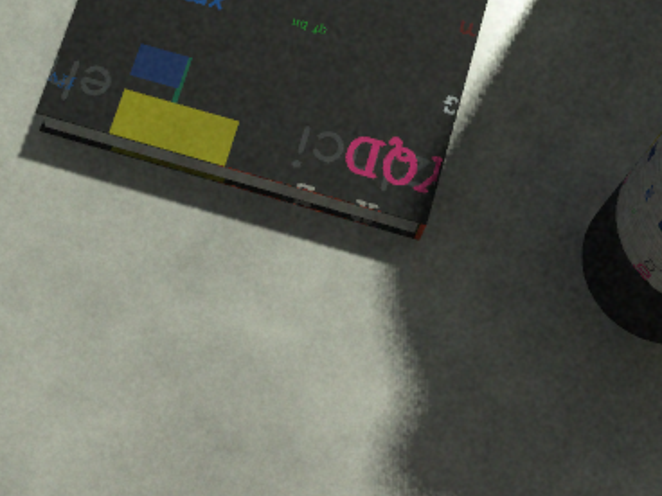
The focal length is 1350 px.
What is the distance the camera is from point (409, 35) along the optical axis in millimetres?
496

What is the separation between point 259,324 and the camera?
46.9 centimetres

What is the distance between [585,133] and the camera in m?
0.508

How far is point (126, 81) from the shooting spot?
478 millimetres

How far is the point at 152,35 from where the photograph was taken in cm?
48.6

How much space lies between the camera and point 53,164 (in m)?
0.482
